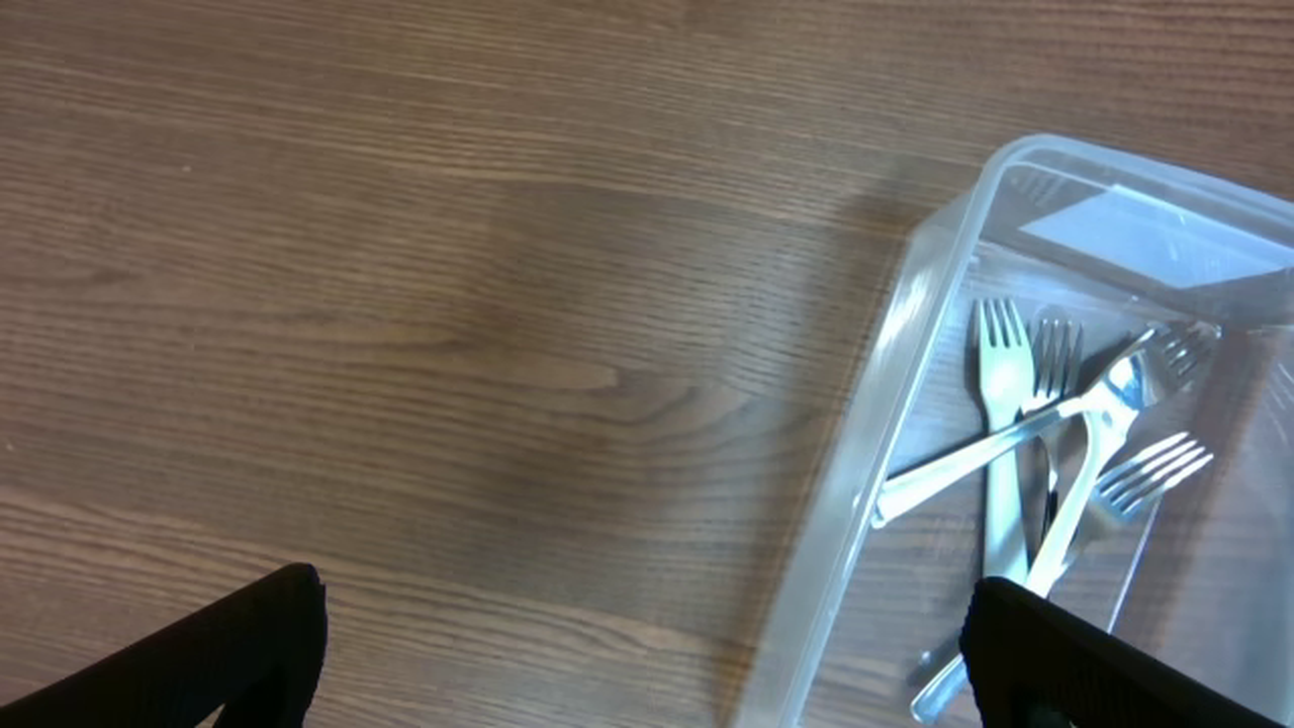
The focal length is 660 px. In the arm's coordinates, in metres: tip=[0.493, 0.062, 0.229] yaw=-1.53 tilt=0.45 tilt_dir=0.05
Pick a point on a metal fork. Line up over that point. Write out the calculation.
Metal fork: at (1135, 484)
Spot straight below the gripper: (650, 432)
Error right in the picture ~ 0.241 m
Error up in the picture ~ -0.023 m
Picture right, in the arm's axes = (cos(yaw), sin(yaw)) = (cos(-1.53), sin(-1.53)) = (0.041, -0.999)
Picture up, in the arm's axes = (-sin(yaw), cos(yaw)) = (0.999, 0.041)
Move = error right * picture right + error up * picture up = 0.241 * (0.041, -0.999) + (-0.023) * (0.999, 0.041) = (-0.013, -0.242) m
Goal = tip + move = (0.493, 0.062) + (-0.013, -0.242) = (0.480, -0.180) m
Length of the move = sqrt((-0.013)**2 + (-0.242)**2) = 0.242 m
Lined up already (within 0.02 m)? 0.242 >= 0.02, so no
